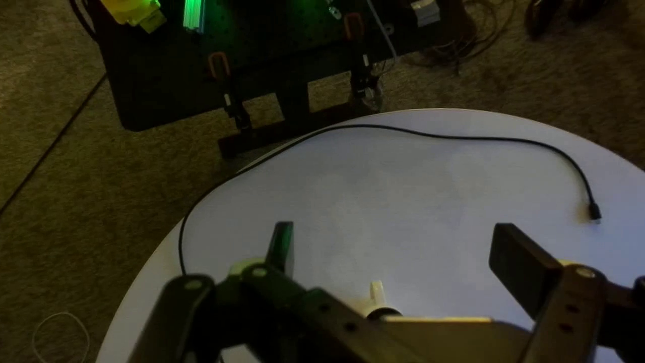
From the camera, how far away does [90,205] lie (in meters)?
1.434

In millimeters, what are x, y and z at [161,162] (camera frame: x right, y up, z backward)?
(-634, 84, -1443)

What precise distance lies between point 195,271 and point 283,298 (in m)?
0.660

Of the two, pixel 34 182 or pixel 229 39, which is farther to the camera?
pixel 34 182

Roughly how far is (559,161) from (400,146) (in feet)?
0.991

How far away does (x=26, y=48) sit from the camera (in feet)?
4.766

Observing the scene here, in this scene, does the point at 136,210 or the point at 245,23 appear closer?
the point at 245,23

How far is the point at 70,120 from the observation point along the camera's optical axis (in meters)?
1.445

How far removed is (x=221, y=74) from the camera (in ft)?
1.918

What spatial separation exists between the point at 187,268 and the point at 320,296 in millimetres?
670

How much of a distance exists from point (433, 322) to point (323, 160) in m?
0.619

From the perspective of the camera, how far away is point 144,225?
56.39 inches

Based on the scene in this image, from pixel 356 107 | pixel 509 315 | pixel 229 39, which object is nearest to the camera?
pixel 229 39

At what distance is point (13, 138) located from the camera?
1.436 metres

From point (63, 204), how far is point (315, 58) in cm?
132.6

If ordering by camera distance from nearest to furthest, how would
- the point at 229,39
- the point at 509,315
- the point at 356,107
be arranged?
the point at 229,39 → the point at 509,315 → the point at 356,107

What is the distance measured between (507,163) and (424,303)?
31.0 centimetres

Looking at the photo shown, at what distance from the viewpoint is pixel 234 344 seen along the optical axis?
0.115m

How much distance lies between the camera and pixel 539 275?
0.126 m

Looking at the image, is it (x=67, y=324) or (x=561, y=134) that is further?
(x=67, y=324)

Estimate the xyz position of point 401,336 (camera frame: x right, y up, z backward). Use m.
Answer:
(0.018, -0.036, -0.088)

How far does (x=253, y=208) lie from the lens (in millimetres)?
705

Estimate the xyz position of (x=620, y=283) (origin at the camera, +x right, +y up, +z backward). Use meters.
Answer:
(0.557, -0.187, -0.696)
